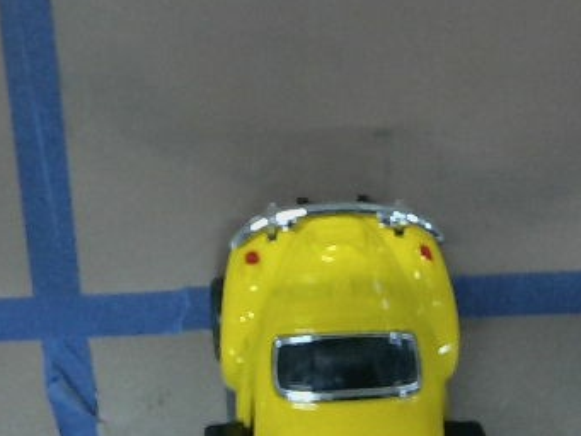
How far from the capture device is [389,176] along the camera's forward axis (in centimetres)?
16.3

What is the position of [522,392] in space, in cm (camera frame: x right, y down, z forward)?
(5.3, 4.0, 18.2)

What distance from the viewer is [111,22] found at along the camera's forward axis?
0.495 ft

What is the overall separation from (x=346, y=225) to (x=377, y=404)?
33mm

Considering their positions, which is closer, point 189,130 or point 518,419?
point 189,130

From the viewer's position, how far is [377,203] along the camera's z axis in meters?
0.165

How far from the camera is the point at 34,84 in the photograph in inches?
6.07

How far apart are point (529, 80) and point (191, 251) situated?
78mm

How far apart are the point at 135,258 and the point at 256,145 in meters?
0.035

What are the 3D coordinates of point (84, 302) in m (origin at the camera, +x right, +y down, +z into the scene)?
(-0.044, 0.018, 0.170)

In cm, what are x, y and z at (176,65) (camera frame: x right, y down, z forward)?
(-2.3, -3.0, 15.4)

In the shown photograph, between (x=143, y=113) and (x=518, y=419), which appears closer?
(x=143, y=113)

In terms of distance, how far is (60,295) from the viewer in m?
0.169

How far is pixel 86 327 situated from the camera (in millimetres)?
172

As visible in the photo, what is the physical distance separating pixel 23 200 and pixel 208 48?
0.050 m

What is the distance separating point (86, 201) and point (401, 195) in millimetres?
65

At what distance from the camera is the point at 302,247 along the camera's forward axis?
0.148 meters

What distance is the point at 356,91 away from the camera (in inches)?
6.18

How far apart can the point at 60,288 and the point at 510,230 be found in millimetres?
97

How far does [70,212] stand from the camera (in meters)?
0.163
